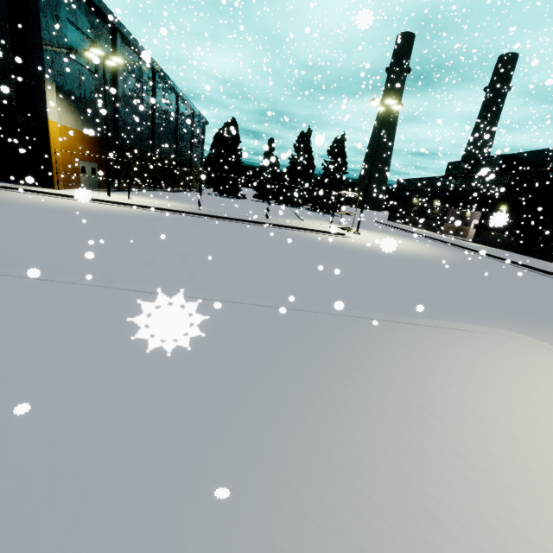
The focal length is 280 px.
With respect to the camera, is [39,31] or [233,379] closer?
[233,379]

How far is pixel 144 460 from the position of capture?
2379 millimetres

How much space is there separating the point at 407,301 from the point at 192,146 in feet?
198

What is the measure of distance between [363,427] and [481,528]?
3.77 ft

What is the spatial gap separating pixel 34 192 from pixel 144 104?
2274 centimetres

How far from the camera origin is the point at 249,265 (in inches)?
384

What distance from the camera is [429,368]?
446 centimetres

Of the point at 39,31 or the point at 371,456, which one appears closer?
the point at 371,456

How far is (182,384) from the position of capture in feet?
10.9

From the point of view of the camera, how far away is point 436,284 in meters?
11.0

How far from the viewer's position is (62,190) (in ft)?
72.3

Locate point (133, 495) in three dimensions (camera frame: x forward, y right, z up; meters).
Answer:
(2.12, -1.09, -1.68)

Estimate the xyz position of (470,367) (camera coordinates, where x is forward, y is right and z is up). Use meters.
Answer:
(4.66, 3.27, -1.54)

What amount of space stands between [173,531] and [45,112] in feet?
91.9

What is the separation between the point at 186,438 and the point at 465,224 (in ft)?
142

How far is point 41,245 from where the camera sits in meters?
8.57

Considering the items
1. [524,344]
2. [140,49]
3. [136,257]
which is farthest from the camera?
[140,49]

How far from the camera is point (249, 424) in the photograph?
2896mm

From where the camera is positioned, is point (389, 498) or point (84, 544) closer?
point (84, 544)

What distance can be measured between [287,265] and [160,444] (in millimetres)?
8344

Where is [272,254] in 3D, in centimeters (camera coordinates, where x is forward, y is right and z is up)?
(1200, -17, 96)

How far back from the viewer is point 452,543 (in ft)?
6.95

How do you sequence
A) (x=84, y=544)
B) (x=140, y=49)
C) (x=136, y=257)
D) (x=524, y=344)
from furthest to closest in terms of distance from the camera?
1. (x=140, y=49)
2. (x=136, y=257)
3. (x=524, y=344)
4. (x=84, y=544)
